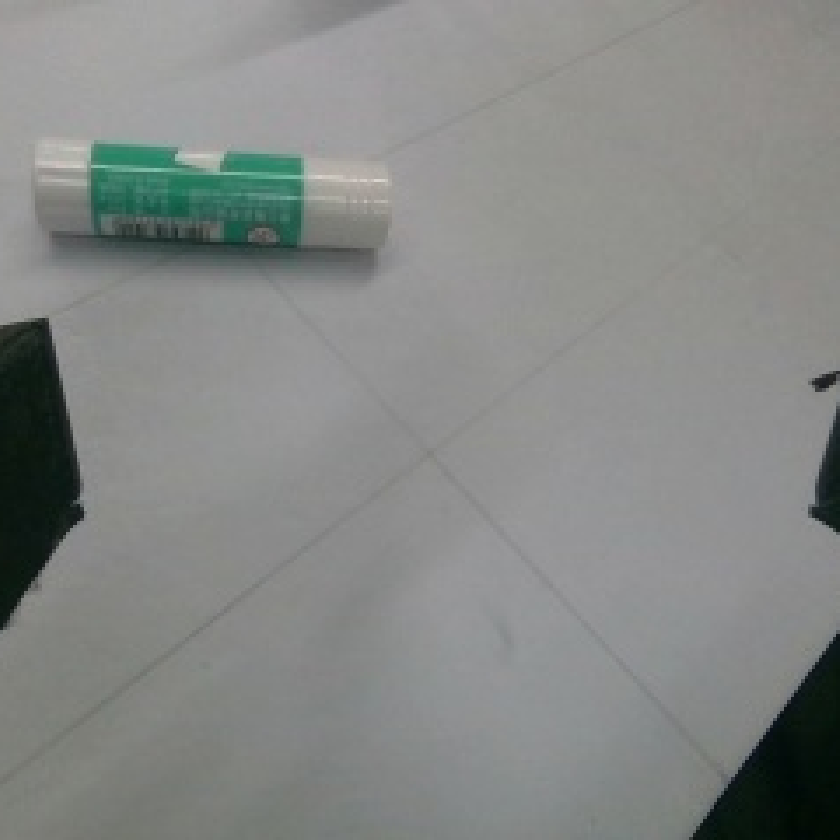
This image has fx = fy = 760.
> How much is the width of the glue stick (cm)? Return JSON.
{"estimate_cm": 2.5}
> Length of the glue stick (cm)? Return JSON.
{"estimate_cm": 9.5}
